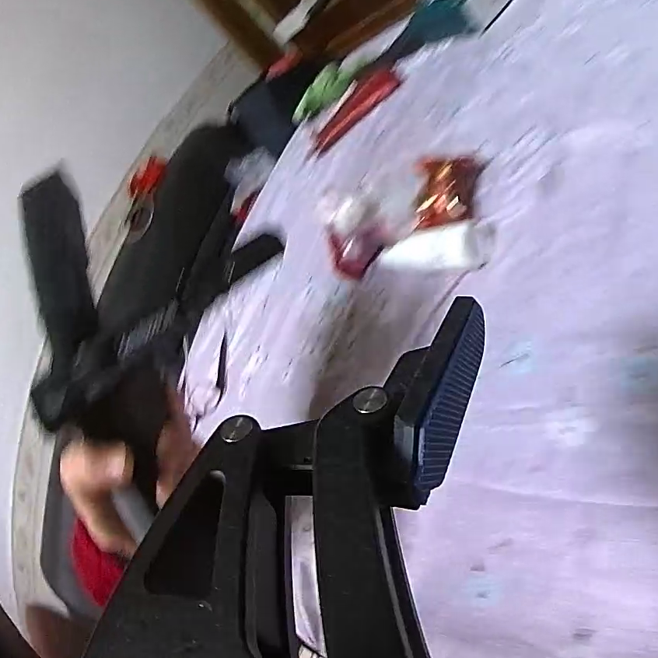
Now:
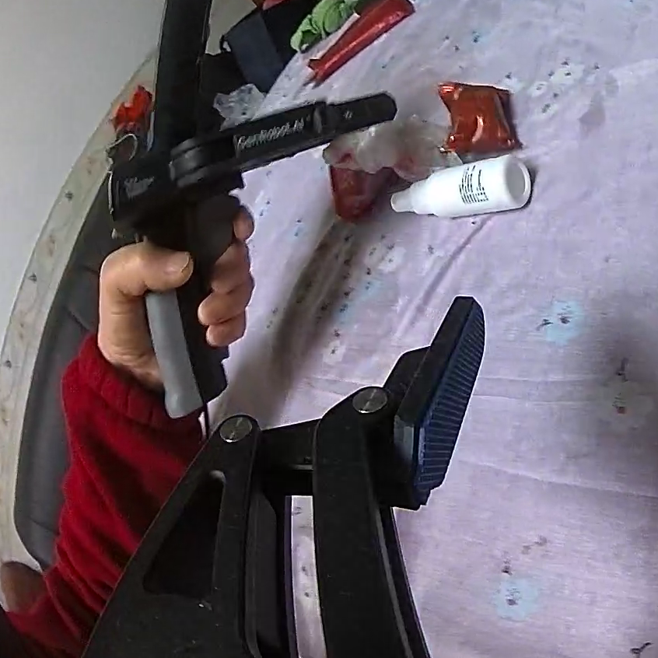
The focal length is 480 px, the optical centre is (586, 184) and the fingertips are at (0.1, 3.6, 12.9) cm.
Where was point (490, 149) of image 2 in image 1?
[464, 214]
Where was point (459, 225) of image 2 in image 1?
[440, 281]
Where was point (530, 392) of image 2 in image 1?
[497, 419]
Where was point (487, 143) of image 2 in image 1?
[461, 209]
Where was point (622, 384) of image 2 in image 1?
[573, 409]
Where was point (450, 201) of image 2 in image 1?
[432, 261]
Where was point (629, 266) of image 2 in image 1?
[577, 308]
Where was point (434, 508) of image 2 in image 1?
[423, 517]
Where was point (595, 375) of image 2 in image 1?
[553, 403]
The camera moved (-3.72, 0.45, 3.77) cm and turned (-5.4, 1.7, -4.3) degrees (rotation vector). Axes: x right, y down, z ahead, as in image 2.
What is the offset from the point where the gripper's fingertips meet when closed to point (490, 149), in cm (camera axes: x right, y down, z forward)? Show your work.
In image 1: (464, 214)
Lens distortion: small
With the camera's turn undone = (464, 214) rotated by (5.4, -1.7, 4.3) degrees = (449, 159)
Shift in x = 449 - 490 = -41 px
Pixels from centre = 449 - 586 = -137 px
Depth = (focal length * move right - pixels from centre * move ahead) / shift = (480 * (-3.72) - (-137) * 3.77) / (-41) = (-1785.6 - (-516.49)) / (-41) = -1269.11 / (-41) = 31.0 cm
Right of the camera = (x - centre x) * depth / focal length = (490 - 586) * 31.0 / 480 = -6.2 cm
Down from the camera = (y - centre y) * depth / focal length = (149 - 184) * 31.0 / 480 = -2.3 cm
From the fingertips = (right, down, depth) - fingertips = (-6.2, -2.3, 31.0) - (0.1, 3.6, 12.9) = (-6.3, -5.9, 18.1) cm
Between the fingers? no
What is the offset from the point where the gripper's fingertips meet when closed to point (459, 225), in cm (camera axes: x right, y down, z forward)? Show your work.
In image 1: (440, 281)
Lens distortion: too large to triangulate
Depth: about 28.6 cm
Right of the camera: about -7.8 cm
Down from the camera: about 2.5 cm
From the fingertips = (right, down, depth) - fingertips = (-7.8, 2.5, 28.6) - (0.1, 3.6, 12.9) = (-7.9, -1.1, 15.7) cm
Between the fingers? no
